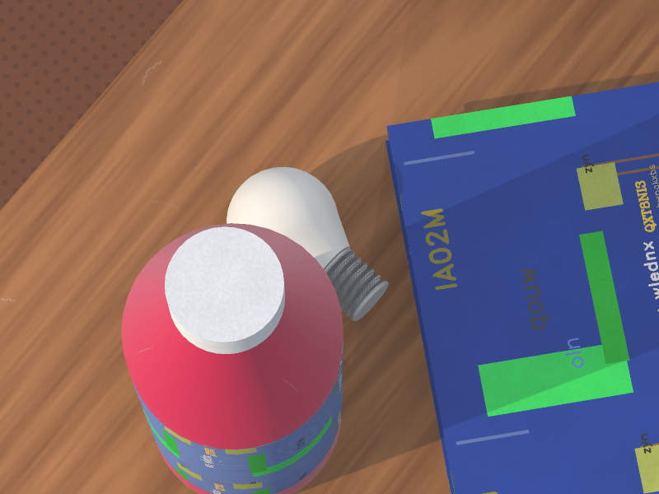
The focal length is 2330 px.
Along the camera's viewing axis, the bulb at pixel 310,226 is 72.0 cm out.
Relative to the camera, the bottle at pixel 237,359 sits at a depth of 60.1 cm.
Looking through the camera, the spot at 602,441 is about 71.7 cm away.
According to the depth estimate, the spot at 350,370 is 74.0 cm from the camera.
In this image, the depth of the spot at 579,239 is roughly 73.5 cm.
